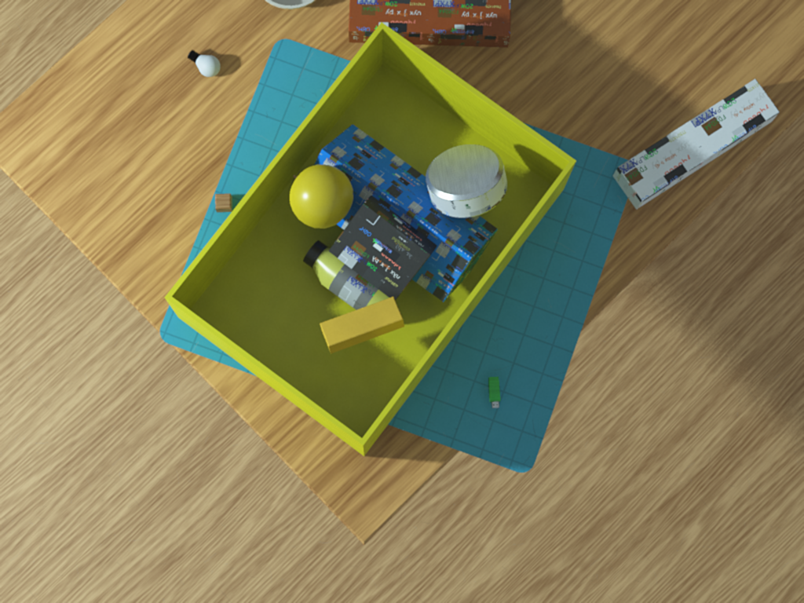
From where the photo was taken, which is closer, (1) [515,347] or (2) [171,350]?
(1) [515,347]

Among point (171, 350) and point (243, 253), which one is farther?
point (171, 350)

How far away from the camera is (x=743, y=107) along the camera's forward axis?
5.953 ft

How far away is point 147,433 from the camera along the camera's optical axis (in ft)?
8.379

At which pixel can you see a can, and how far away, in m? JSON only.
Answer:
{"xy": [466, 180], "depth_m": 1.712}

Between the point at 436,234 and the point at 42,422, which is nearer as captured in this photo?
the point at 436,234

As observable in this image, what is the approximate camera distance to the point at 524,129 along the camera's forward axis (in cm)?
172.3

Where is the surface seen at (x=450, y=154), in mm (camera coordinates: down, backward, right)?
(-160, -1745, 52)

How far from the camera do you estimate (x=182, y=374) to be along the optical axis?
2572mm

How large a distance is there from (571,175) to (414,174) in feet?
0.629

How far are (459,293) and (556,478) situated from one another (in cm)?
81.8

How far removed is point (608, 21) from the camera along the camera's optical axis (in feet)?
6.146

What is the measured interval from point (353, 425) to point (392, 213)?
0.243 m

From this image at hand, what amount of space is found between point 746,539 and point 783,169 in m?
0.609

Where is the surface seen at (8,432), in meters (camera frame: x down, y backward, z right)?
(0.208, -2.551, -0.626)

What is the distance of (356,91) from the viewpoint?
1.826m

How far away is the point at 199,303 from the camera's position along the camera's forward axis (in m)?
1.800

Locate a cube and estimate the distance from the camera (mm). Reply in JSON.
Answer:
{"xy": [223, 202], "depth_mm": 1807}

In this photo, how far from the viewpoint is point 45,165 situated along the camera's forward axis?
1831 millimetres
